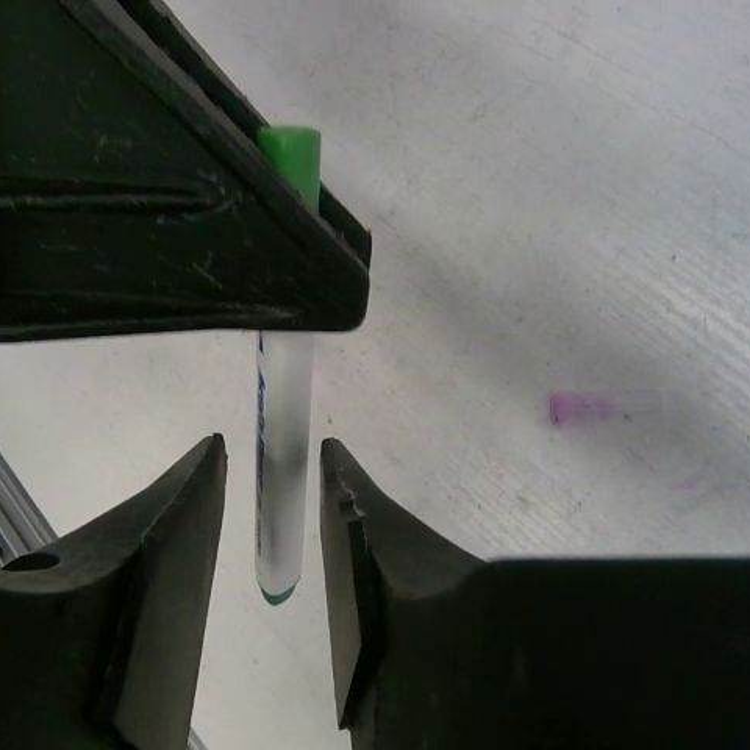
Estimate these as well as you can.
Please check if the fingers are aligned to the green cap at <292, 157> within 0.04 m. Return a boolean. false
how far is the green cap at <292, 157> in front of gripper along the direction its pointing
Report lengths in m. 0.024 m
